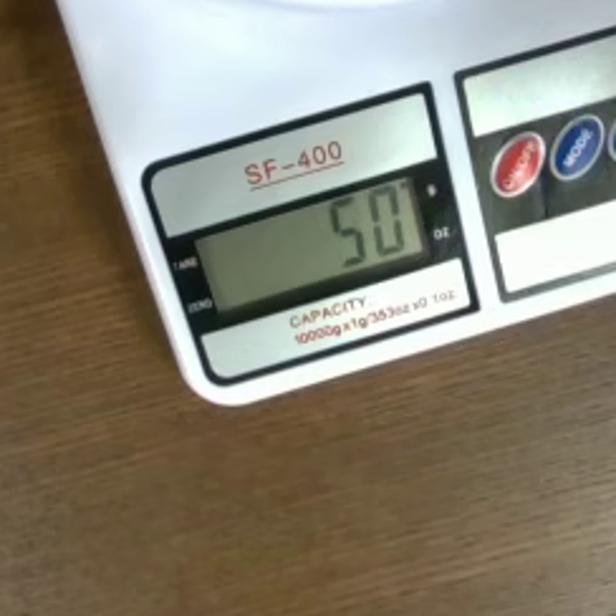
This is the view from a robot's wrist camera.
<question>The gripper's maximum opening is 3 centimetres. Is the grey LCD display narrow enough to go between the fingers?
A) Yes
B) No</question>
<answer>A)</answer>
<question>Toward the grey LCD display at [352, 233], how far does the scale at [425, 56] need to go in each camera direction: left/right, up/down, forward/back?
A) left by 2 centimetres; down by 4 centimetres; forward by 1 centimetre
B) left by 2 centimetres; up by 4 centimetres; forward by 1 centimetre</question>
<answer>A)</answer>
